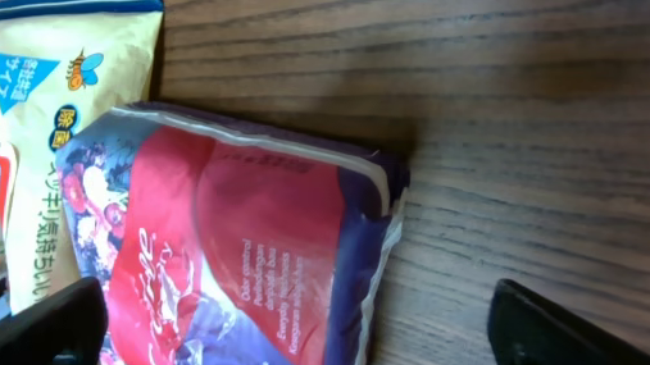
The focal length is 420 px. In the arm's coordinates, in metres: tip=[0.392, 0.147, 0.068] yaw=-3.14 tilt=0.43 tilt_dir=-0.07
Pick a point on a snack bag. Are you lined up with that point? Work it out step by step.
Snack bag: at (235, 214)
Where the gripper would land: (326, 252)
Offset right in the picture ≈ -0.028 m
Offset up in the picture ≈ 0.005 m
Picture right, in the arm's axes = (cos(yaw), sin(yaw)) = (cos(-3.14), sin(-3.14)) = (-1.000, -0.002)
Picture up, in the arm's axes = (-sin(yaw), cos(yaw)) = (0.002, -1.000)
Move = offset right * picture right + offset up * picture up = -0.028 * (-1.000, -0.002) + 0.005 * (0.002, -1.000) = (0.028, -0.005) m
Goal = tip + move = (0.392, 0.147) + (0.028, -0.005) = (0.420, 0.142) m
Length of the move = sqrt(0.028^2 + (-0.005)^2) = 0.028 m
Lined up (within 0.02 m)? 0.028 >= 0.02, so no
